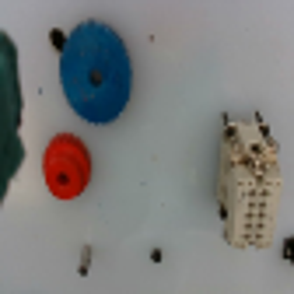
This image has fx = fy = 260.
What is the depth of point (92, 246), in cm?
39.6
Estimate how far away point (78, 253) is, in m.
0.404
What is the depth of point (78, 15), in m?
0.305
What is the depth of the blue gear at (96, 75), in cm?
32.4
